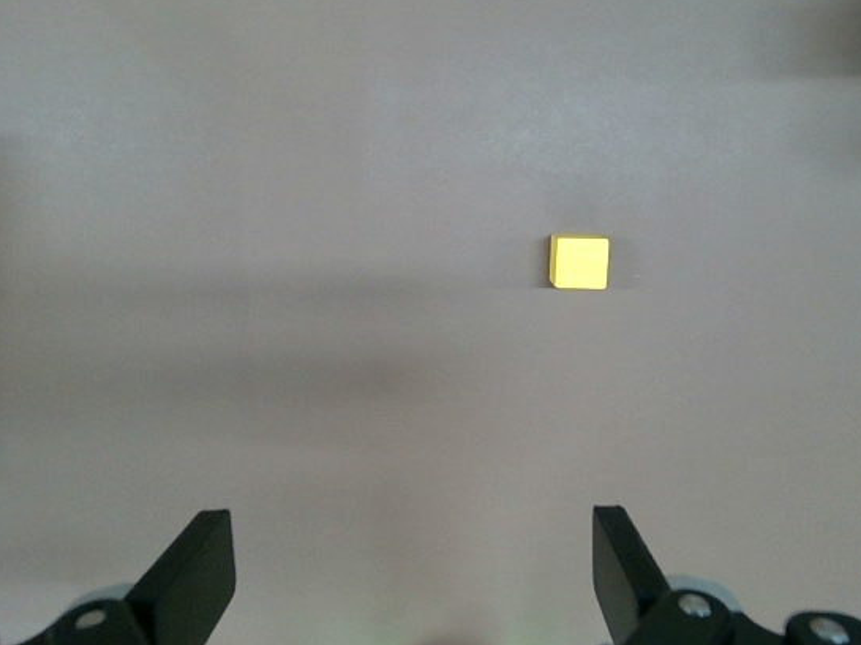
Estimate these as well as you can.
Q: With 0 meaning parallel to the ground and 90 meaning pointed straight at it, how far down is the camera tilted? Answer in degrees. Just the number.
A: 77
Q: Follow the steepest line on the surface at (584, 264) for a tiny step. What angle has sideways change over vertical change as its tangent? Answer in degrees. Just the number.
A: 89
